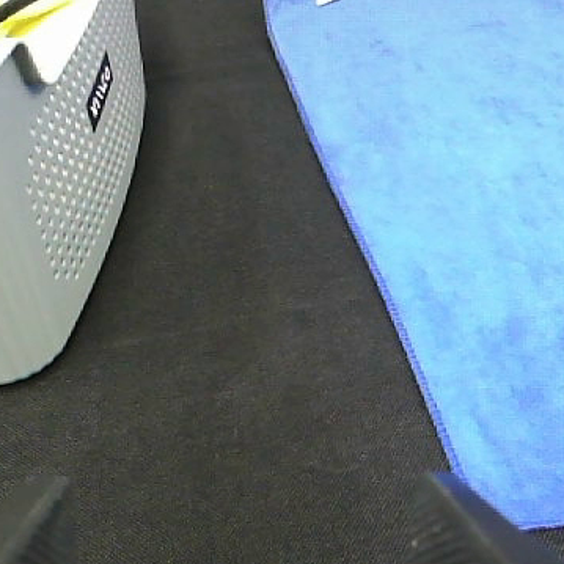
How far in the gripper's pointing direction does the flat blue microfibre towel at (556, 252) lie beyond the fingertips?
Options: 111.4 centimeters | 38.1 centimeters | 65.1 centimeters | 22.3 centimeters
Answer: 38.1 centimeters
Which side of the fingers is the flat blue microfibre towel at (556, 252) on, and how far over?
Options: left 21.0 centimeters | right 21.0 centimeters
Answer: right 21.0 centimeters
